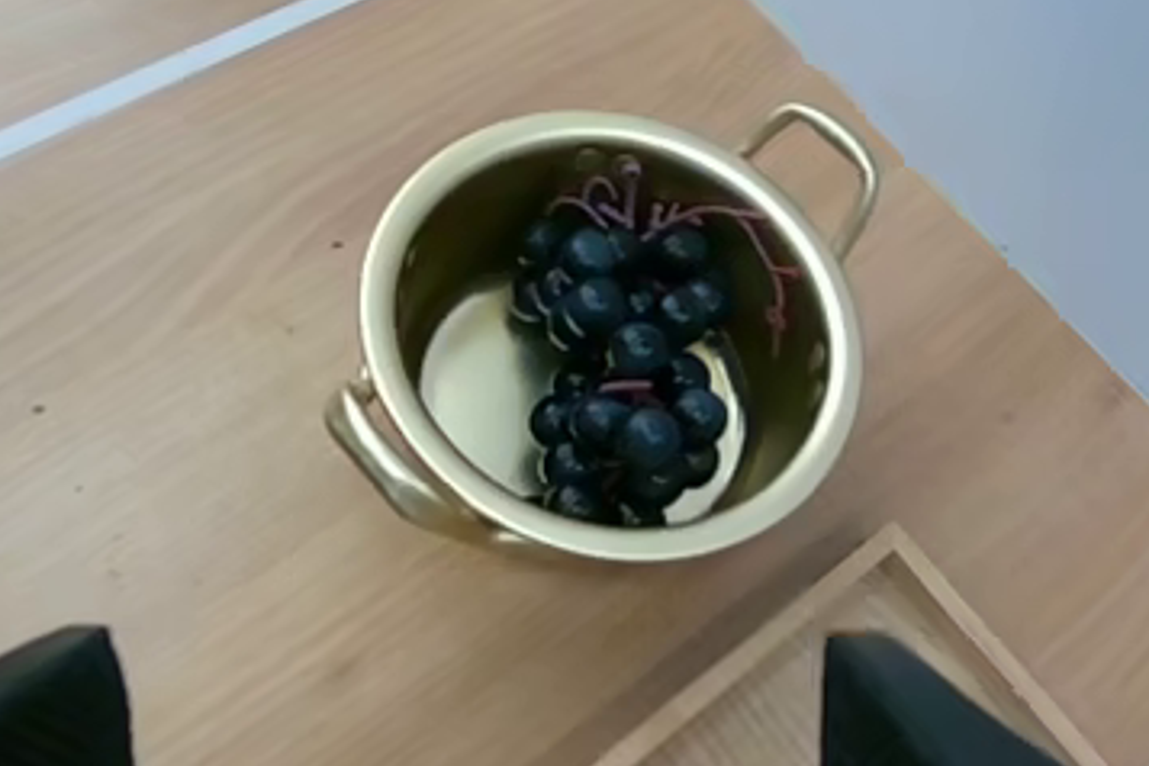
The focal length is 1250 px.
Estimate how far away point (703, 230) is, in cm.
45.9
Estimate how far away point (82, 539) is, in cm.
40.4
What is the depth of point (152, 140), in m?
0.483
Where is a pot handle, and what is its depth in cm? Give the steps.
Pixel: (397, 481)
Opposite edges: (339, 389), (447, 533)
Size in the image = √((447 − 339)² + (533 − 389)²) = 180 px
True size ≈ 5.0 cm
Distance = focal length × true size / size in the image = 1250 × 5.0 / 180 = 34.7 cm
